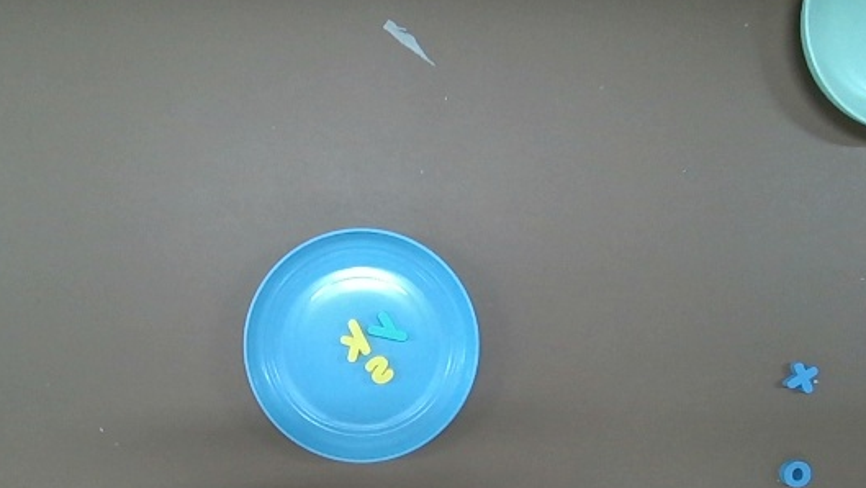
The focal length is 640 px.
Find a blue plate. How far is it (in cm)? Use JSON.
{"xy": [359, 323], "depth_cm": 54.8}
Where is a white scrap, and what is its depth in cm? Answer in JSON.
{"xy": [406, 40], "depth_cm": 54.1}
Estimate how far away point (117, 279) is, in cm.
54.9
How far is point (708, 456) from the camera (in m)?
0.57
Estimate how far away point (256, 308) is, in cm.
53.2
